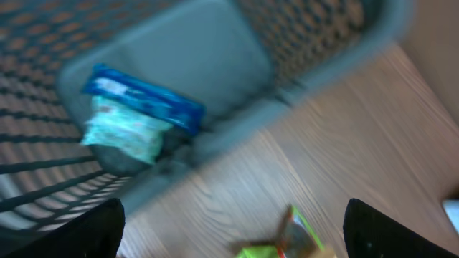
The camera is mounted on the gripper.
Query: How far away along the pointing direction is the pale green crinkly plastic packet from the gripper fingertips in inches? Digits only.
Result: 11.2
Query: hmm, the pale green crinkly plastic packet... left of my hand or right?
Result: left
